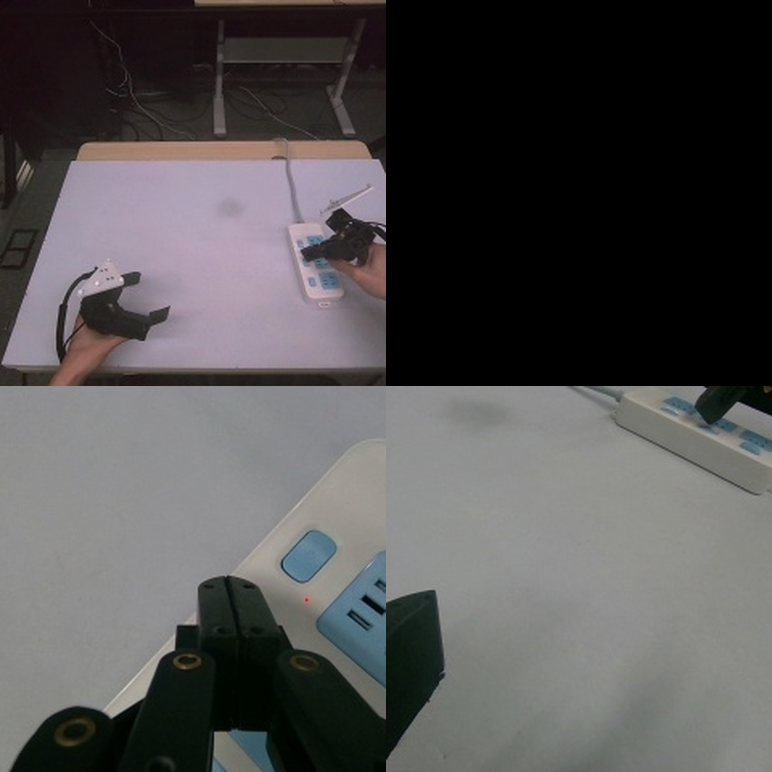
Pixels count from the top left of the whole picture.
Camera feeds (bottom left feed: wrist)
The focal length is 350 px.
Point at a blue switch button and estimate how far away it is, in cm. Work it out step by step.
Pixel: (309, 555)
Edges: (289, 574), (327, 536)
Size in pixels = sqrt((327 - 289)^2 + (574 - 536)^2) = 54 px
Actual size ≈ 1.8 cm
Depth = focal length * actual size / size in pixels = 350 * 1.8 / 54 = 11.7 cm
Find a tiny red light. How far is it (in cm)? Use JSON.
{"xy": [307, 599], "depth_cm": 11.1}
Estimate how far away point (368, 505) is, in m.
0.113
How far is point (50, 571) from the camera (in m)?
0.176
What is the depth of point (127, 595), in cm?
16.0
